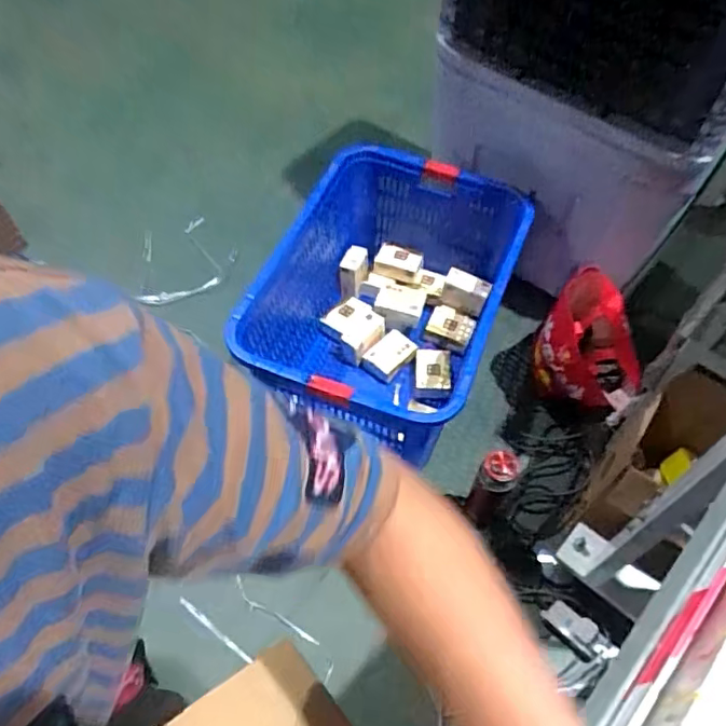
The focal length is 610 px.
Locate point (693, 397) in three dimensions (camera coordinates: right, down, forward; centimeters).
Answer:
(64.0, 6.7, 114.9)

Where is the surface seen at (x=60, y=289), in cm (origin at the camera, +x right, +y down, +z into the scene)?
(-10.1, -2.4, 21.3)

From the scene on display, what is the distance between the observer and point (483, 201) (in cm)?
147.6

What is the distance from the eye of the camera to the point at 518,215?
1.42 m

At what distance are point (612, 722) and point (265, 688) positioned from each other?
0.29 metres

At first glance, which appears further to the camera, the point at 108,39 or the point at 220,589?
the point at 220,589

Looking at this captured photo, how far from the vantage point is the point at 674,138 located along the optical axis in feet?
4.00

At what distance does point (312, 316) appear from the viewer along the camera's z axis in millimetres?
1607

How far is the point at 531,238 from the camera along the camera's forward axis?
1654 mm

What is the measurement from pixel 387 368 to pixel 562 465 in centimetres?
48.5

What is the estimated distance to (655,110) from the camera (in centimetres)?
123.5

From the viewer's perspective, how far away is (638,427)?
4.146 ft

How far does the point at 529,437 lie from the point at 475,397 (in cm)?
21.5

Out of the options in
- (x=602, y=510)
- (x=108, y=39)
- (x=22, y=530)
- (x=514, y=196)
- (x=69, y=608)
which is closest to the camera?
(x=22, y=530)

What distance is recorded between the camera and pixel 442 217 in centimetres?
160.8

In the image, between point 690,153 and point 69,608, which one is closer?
point 69,608

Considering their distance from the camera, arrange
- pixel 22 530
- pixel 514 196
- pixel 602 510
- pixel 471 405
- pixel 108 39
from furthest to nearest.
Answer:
1. pixel 471 405
2. pixel 514 196
3. pixel 602 510
4. pixel 108 39
5. pixel 22 530

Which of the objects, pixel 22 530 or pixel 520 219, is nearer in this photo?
pixel 22 530

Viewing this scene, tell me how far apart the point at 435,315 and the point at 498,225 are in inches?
12.40

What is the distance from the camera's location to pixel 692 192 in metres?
1.32

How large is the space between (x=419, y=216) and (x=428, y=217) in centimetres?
3.4

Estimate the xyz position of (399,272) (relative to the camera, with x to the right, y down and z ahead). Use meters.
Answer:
(0.102, -0.241, 1.676)

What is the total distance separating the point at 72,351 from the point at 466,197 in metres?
1.41
